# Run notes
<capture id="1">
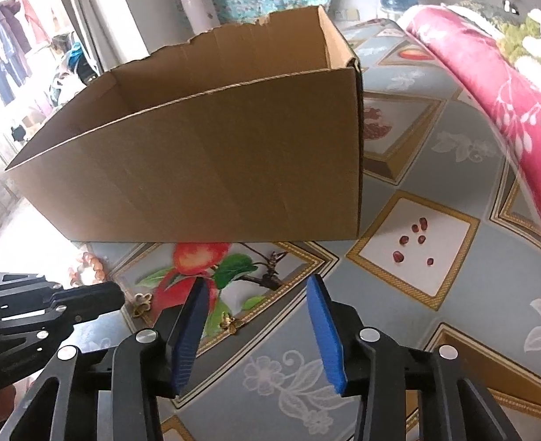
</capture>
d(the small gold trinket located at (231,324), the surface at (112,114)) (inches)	12.7
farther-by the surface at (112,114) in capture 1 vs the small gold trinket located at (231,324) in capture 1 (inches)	6.1
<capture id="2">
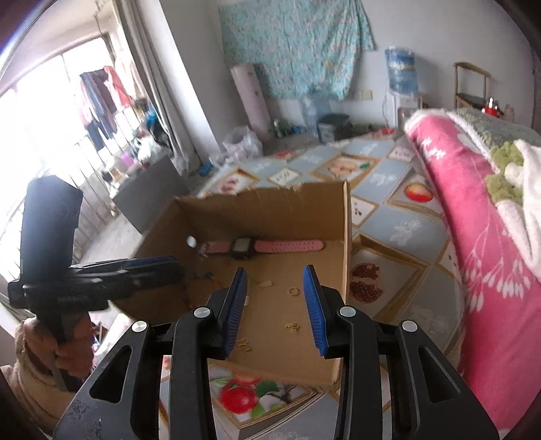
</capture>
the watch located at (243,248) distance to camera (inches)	13.4
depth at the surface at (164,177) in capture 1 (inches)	5.5
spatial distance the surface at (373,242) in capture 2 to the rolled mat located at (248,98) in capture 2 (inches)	69.5
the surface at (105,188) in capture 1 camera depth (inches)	6.1
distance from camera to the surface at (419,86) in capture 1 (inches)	9.8
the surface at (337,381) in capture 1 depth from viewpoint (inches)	2.6
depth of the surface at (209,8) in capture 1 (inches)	55.0
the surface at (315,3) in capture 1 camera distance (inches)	54.3
